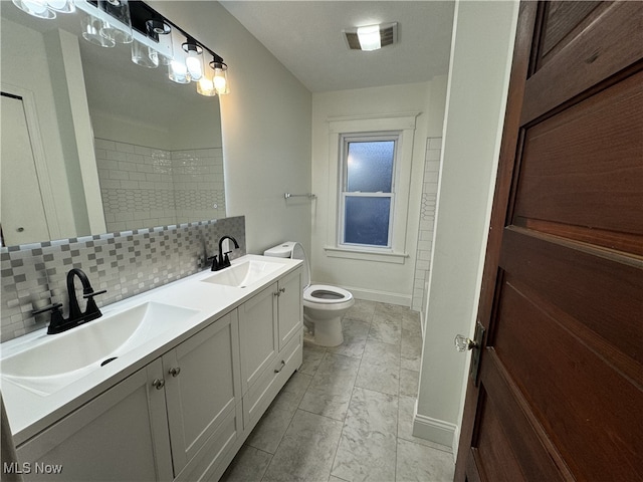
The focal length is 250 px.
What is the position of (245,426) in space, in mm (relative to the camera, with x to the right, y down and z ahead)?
(-387, 945, 1296)

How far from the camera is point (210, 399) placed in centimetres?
103

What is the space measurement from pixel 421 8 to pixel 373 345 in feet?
8.17

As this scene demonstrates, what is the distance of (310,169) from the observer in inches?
121

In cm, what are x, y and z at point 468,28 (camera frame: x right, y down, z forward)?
(59, -85, 102)

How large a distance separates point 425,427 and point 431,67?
109 inches

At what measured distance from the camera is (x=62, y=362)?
0.85 m

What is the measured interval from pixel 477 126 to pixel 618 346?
1.01 metres

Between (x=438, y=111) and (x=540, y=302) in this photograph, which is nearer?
(x=540, y=302)

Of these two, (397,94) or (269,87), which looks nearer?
(269,87)

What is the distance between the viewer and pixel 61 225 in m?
0.94

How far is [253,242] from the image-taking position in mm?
2061

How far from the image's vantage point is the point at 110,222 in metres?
1.10

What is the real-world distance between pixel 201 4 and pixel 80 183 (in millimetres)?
1252

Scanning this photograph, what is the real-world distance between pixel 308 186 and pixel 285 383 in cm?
210

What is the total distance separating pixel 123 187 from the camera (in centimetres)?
116

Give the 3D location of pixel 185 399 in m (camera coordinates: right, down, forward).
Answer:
(-0.49, 0.57, 0.92)

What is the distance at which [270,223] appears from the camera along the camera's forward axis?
7.46ft

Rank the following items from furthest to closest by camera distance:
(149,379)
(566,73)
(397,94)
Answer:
(397,94) > (149,379) > (566,73)

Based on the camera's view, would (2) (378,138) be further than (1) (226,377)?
Yes

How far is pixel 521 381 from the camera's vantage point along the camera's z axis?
52 cm

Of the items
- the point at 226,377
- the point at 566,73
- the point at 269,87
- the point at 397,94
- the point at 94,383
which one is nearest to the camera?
the point at 566,73

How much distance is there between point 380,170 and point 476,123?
1.98m
